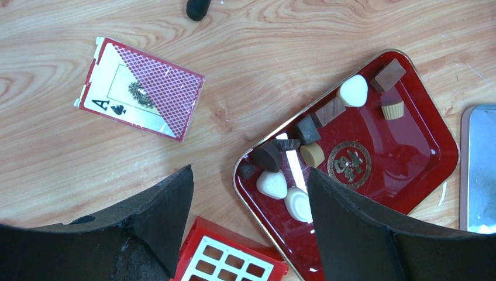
Question: Centring the red tray at (405, 147) horizontally in the frame: does it need to travel right or left?
Answer: Left.

Question: The red tray at (405, 147) is the target. Which way does the white grid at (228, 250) have to move in the image to reach it, right or left?
Answer: Right.

Question: Name the horizontal side of the playing card, as seen in the picture, where the gripper is.
Answer: Right.

Question: Would a 20 cm advance of the gripper push its fingertips past the spot where they're even with the playing card?
Answer: Yes.

Question: Toward the white grid, does the red tray at (405, 147) need to move up or down in the image?
Answer: Down.

Question: Does a forward translation of 4.2 cm carry the gripper's fingertips past the point level with the red tray at (405, 147)?
Answer: No.

